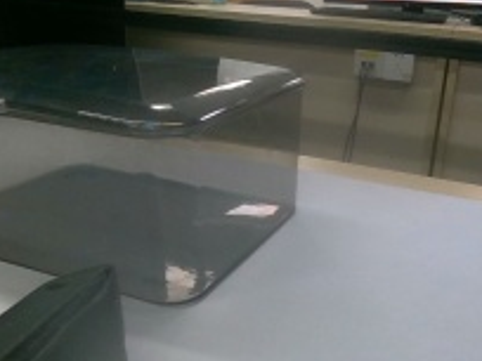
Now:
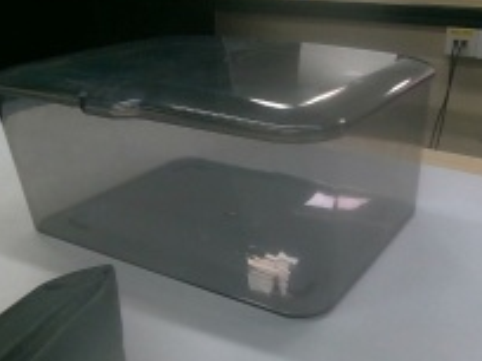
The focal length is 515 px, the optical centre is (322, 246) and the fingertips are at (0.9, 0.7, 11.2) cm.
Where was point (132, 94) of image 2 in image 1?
[0, 93]
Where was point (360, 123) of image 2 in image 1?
[222, 122]
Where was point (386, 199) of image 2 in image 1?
[263, 198]
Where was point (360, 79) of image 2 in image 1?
[229, 84]
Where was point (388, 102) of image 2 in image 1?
[254, 105]
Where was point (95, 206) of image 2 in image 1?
out of view
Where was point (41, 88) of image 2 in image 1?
out of view
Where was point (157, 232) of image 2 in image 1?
[34, 230]
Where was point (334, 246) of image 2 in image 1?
[205, 238]
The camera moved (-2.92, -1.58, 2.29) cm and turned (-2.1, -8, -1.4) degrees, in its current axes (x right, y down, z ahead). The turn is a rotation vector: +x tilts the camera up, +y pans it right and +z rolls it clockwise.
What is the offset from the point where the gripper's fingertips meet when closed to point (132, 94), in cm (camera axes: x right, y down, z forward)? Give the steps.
In image 1: (0, 93)
Lens distortion: small
Without the rotation = (0, 93) rotated by (2.1, 8, 1.4) degrees = (93, 77)
Shift in x = 93 − 132 = -39 px
Pixels from centre = 93 − 322 = -229 px
Depth = (focal length × move right − pixels from centre × move ahead) / shift = (515 × (-2.92) − (-229) × 2.29) / (-39) = (-1503.8 − (-524.41)) / (-39) = -979.39 / (-39) = 25.1 cm
Right of the camera = (x − centre x) × depth / focal length = (132 − 322) × 25.1 / 515 = -9.3 cm
Down from the camera = (y − centre y) × depth / focal length = (94 − 246) × 25.1 / 515 = -7.4 cm
Offset = (right, down, depth) − fingertips = (-9.3, -7.4, 25.1) − (0.9, 0.7, 11.2) = (-10.2, -8.1, 13.9) cm
Between the fingers? no
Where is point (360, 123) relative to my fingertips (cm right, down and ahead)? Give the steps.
In image 1: (222, 122)
Lens distortion: small
Without the rotation = (222, 122) rotated by (2.1, 8, 1.4) degrees = (298, 103)
Shift in x = 298 − 360 = -62 px
Pixels from centre = 298 − 322 = -24 px
Depth = (focal length × move right − pixels from centre × move ahead) / shift = (515 × (-2.92) − (-24) × 2.29) / (-62) = (-1503.8 − (-54.96)) / (-62) = -1448.84 / (-62) = 23.4 cm
Right of the camera = (x − centre x) × depth / focal length = (360 − 322) × 23.4 / 515 = 1.7 cm
Down from the camera = (y − centre y) × depth / focal length = (123 − 246) × 23.4 / 515 = -5.6 cm
Offset = (right, down, depth) − fingertips = (1.7, -5.6, 23.4) − (0.9, 0.7, 11.2) = (0.8, -6.3, 12.2) cm
Between the fingers? no
